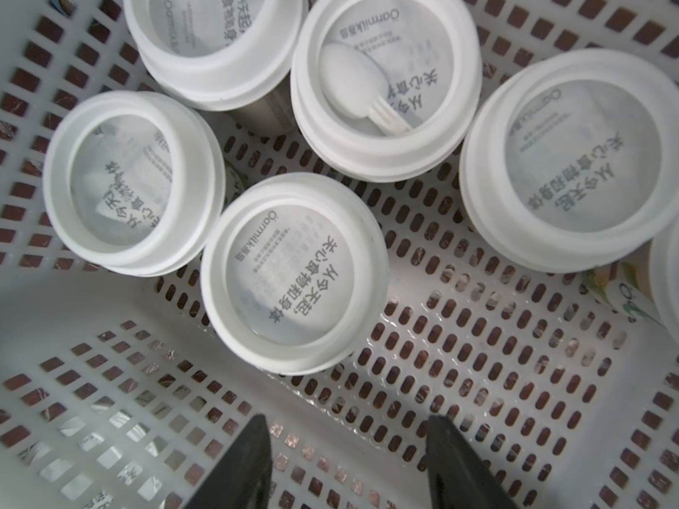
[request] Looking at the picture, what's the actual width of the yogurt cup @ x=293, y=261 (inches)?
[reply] roughly 2.6 inches
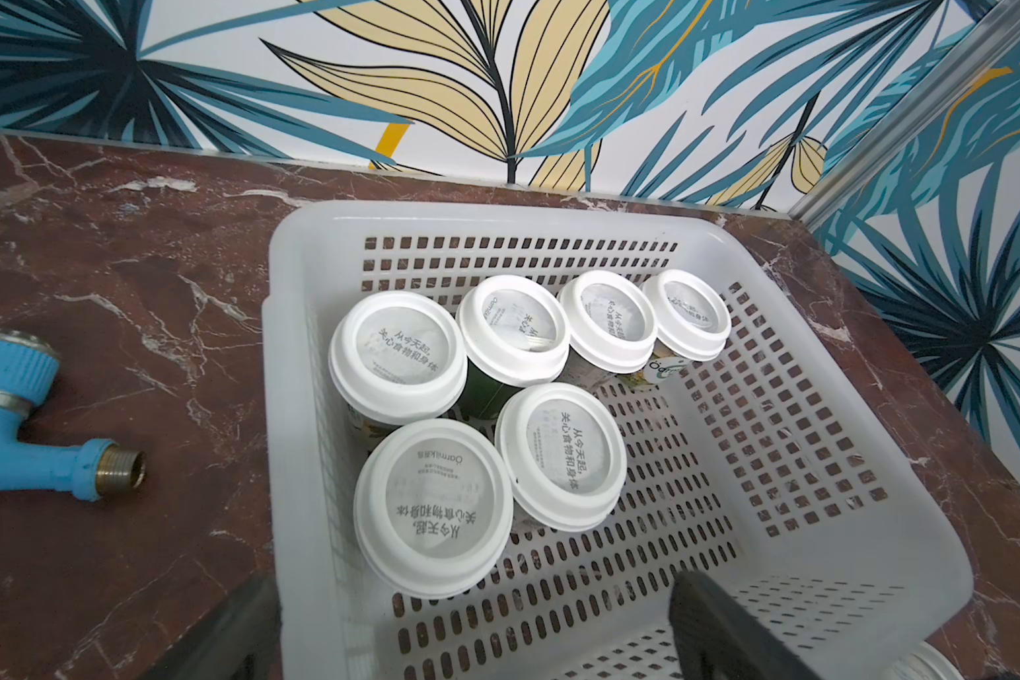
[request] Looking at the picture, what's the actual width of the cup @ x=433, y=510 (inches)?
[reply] roughly 2.7 inches
